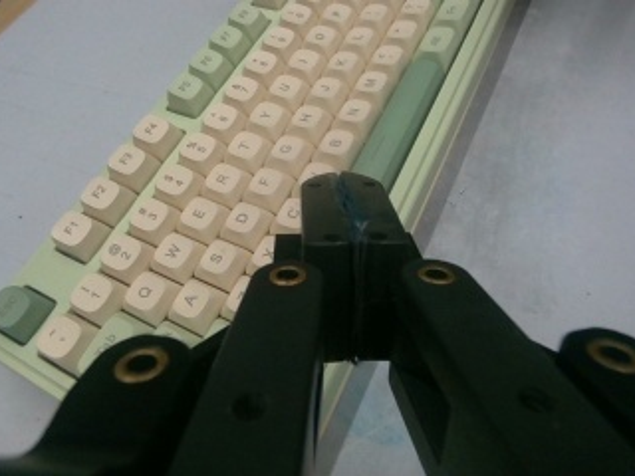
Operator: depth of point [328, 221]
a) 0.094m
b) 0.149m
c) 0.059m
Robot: a) 0.094m
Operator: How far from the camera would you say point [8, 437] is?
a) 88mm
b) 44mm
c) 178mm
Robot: c) 178mm
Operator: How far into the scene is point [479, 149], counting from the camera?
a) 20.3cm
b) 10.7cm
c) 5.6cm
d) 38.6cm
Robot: a) 20.3cm
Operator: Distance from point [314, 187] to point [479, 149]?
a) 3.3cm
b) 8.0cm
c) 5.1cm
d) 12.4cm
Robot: d) 12.4cm
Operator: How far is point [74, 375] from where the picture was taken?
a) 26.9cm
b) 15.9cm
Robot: b) 15.9cm
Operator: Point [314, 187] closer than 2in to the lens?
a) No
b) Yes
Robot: a) No
